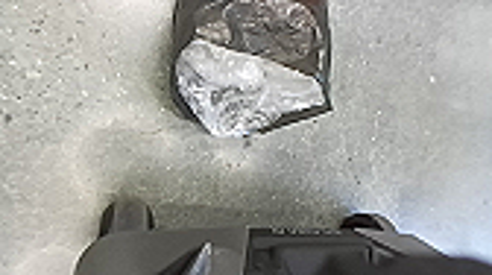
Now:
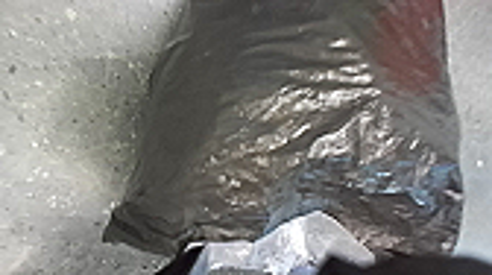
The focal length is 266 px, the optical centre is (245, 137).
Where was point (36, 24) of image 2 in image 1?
[112, 14]
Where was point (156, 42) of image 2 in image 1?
[170, 15]
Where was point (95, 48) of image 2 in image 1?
[140, 22]
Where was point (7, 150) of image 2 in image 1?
[107, 80]
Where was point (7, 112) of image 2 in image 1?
[105, 60]
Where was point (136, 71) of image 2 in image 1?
[162, 33]
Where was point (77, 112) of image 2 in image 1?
[136, 57]
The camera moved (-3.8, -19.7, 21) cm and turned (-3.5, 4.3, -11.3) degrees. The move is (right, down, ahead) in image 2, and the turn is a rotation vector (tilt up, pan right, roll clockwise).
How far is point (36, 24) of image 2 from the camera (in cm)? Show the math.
Same point in image 1: (112, 14)
Lens distortion: small
Without the rotation = (112, 14) rotated by (3.5, -4.3, 11.3) degrees = (112, -39)
Disparity in x = 112 − 36 = 76 px
Pixels from centre = 112 − 245 = -133 px
Depth = (focal length × move right − pixels from centre × move ahead) / disparity = (266 × (-3.8) − (-133) × 21) / 76 = (-1010.8 − (-2793)) / 76 = 1782.2 / 76 = 23.4 cm
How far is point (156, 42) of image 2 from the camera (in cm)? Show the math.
Same point in image 1: (170, 15)
Lens distortion: small
Without the rotation = (170, 15) rotated by (3.5, -4.3, 11.3) degrees = (174, -23)
Disparity in y = -23 − 42 = -65 px
Pixels from centre = -23 − 137 = -160 px
Depth = (focal length × move down − pixels from centre × move ahead) / disparity = (266 × (-19.7) − (-160) × 21) / (-65) = (-5240.2 − (-3360)) / (-65) = -1880.2 / (-65) = 28.9 cm
